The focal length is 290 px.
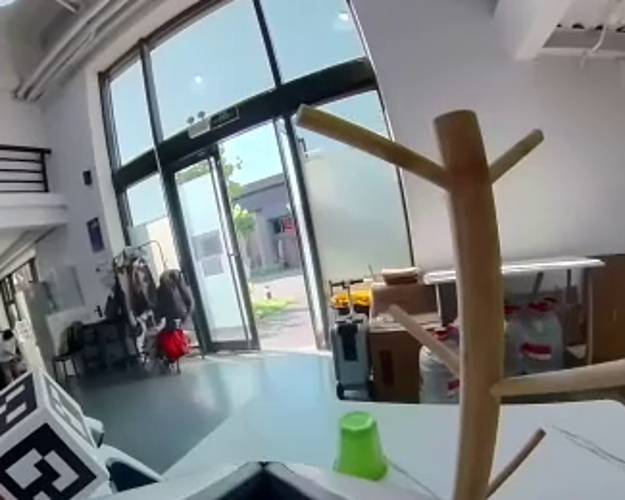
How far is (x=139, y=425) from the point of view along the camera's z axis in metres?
1.767

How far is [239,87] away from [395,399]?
3.288 metres

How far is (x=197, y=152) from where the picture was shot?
3.192 m

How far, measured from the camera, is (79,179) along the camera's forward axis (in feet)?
11.000

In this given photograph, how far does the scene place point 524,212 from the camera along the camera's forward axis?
2.169 meters

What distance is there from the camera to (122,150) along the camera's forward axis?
3.501m

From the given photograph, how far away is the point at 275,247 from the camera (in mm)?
3078

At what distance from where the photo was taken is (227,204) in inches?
123.97

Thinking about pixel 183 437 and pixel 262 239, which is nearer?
pixel 183 437

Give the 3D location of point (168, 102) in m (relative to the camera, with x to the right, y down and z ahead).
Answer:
(-1.685, -1.891, 3.263)

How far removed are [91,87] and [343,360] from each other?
4.739 m

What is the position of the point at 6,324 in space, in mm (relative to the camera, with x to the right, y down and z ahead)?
(-6671, 1254, 4180)

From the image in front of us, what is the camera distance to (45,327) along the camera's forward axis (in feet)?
10.637

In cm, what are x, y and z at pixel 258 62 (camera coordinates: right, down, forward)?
(-50.4, -201.9, 293.5)

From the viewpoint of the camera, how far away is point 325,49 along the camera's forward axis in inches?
108.61

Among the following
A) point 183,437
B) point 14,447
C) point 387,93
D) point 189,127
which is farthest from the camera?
point 189,127

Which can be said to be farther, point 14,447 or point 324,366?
point 324,366

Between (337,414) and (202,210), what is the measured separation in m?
3.150

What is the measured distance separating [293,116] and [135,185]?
224.0 centimetres

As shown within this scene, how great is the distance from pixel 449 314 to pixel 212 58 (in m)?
3.530

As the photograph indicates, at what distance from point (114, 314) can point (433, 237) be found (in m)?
3.813

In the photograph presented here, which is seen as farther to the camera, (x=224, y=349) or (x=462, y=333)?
(x=224, y=349)

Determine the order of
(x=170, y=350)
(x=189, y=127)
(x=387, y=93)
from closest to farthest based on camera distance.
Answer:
(x=387, y=93) < (x=170, y=350) < (x=189, y=127)
